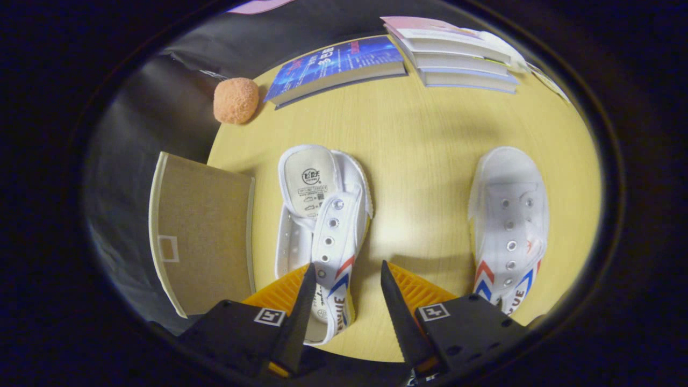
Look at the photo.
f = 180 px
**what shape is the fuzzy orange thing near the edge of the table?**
it's roundish, like a ball.

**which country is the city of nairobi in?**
kenya

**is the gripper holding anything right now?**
doesn't look like it, the jaws are open

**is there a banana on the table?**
no, there isn't

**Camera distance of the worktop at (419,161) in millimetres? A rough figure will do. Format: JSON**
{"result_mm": 186}

